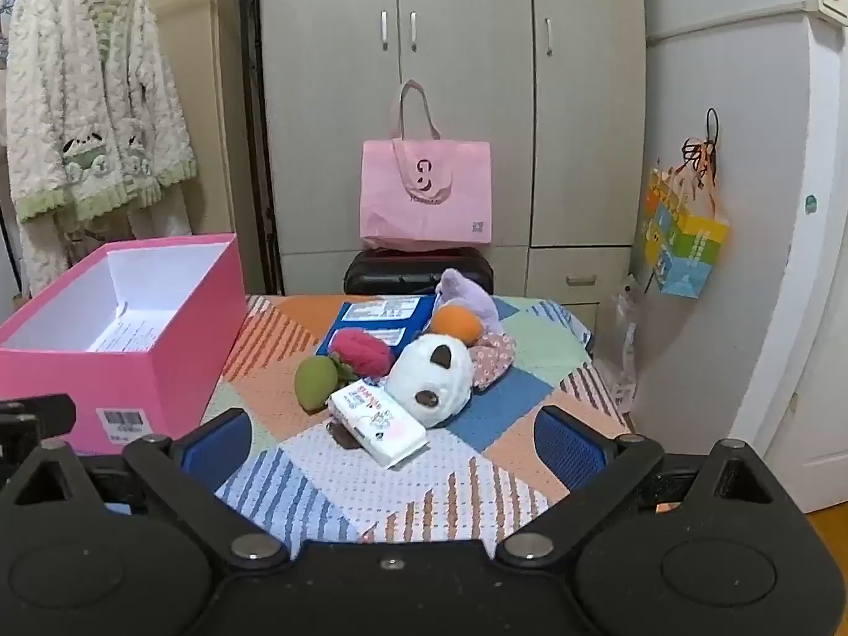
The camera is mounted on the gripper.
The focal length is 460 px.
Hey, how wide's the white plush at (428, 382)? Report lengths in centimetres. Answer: ~7.3 cm.
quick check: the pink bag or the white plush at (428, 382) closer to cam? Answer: The white plush.
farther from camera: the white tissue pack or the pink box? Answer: The pink box.
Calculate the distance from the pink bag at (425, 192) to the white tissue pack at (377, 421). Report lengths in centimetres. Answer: ~81.6 cm.
